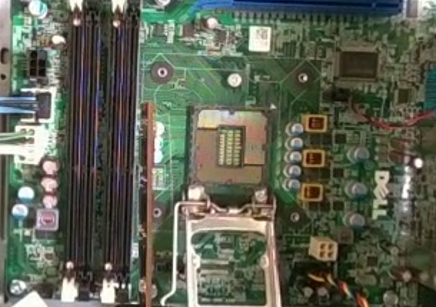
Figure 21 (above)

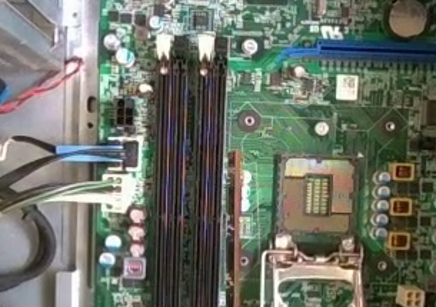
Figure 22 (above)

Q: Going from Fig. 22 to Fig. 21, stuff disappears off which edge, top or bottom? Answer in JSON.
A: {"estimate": "top"}
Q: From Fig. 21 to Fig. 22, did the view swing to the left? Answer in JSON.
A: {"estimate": "yes"}
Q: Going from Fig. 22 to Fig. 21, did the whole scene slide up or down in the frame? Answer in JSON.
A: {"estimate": "up"}
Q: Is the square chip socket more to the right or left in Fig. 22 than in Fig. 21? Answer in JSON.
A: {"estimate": "right"}
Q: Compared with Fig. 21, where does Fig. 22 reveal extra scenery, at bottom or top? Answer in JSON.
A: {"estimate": "top"}
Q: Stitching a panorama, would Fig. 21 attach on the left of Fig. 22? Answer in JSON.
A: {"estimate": "no"}
